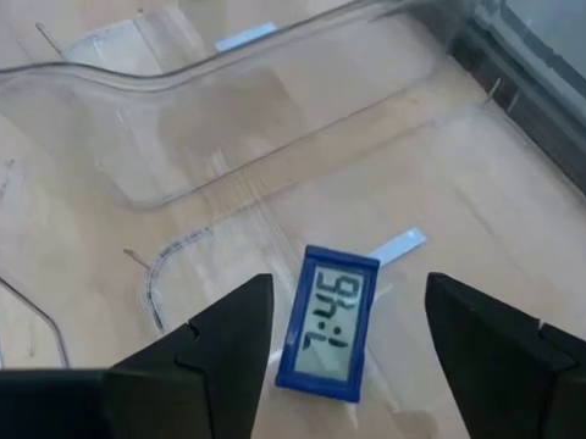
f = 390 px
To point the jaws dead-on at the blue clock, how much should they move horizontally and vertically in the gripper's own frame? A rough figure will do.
left 0.00 m, down 0.04 m
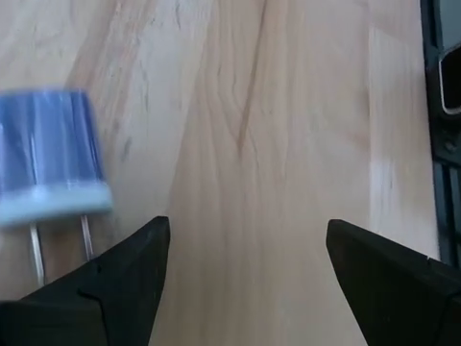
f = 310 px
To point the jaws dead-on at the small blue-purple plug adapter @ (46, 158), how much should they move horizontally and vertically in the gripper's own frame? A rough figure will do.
left 0.05 m, up 0.03 m
